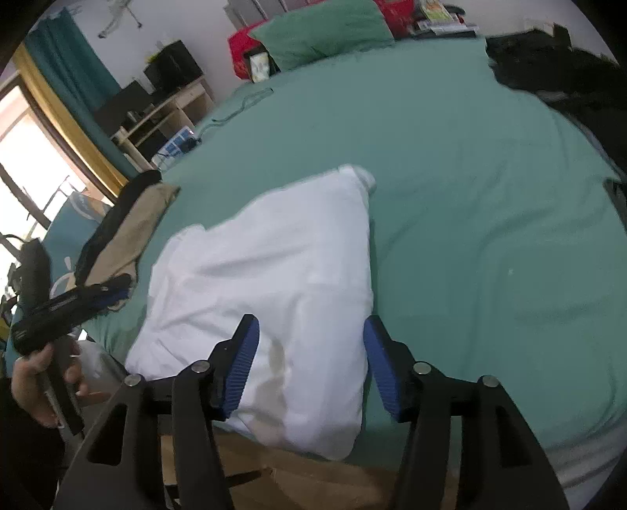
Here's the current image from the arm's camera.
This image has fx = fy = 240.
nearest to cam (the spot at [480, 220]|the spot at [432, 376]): The spot at [432, 376]
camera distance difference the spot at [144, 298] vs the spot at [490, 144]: 10.0 centimetres
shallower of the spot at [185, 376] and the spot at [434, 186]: The spot at [185, 376]
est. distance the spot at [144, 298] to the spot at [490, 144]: 53.0 centimetres
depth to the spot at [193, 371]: 7.0 centimetres
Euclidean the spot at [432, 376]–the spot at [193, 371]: 8.3 centimetres
